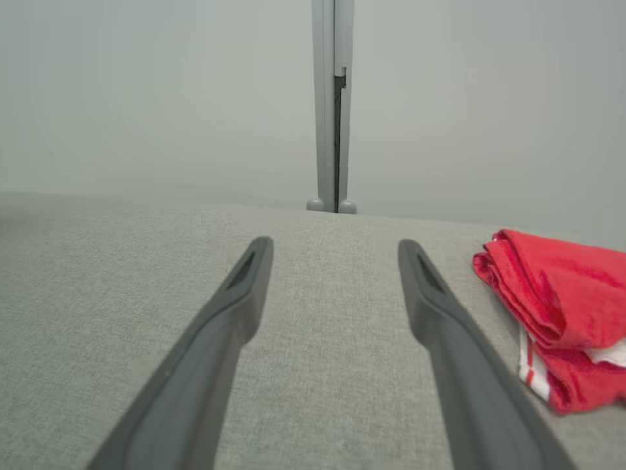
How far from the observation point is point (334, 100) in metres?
0.593

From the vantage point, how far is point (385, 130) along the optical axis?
1.929 ft

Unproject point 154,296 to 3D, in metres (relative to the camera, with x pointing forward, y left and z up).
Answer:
(0.265, 0.126, -0.049)

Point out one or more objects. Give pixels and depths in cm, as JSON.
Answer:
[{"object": "pale wall", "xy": [120, 98], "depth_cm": 69.0}, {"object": "grey metal post", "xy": [333, 98], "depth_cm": 59.0}]

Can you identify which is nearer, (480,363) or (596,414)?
(480,363)

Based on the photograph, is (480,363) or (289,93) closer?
(480,363)

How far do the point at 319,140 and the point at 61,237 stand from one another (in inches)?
17.26

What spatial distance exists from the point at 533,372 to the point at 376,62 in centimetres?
51.9

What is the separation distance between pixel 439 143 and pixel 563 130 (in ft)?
0.687

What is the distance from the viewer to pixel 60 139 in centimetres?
78.7

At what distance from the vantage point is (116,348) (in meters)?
0.222

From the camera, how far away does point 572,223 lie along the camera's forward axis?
58.1 centimetres

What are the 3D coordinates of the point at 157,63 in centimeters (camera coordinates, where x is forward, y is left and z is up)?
(63.1, 30.1, 33.4)

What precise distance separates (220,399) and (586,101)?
0.674 m

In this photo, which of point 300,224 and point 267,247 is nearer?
point 267,247

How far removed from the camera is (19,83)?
73.4cm

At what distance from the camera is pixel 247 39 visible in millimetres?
566

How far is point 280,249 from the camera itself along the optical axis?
323 mm
